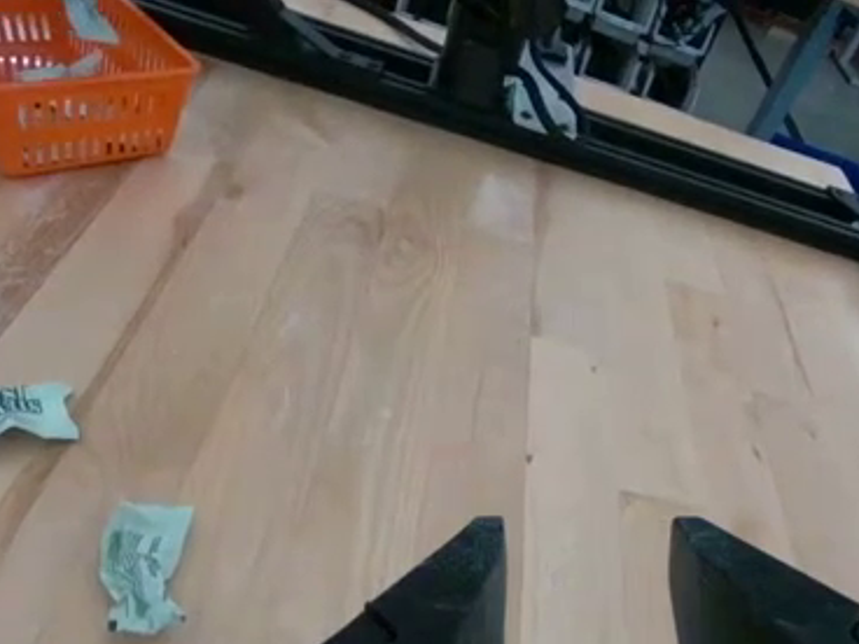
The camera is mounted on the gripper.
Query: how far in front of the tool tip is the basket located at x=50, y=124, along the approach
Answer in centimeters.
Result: 30.1 cm
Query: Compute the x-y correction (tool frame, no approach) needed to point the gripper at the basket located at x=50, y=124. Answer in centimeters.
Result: left: 24.1 cm; up: 6.3 cm
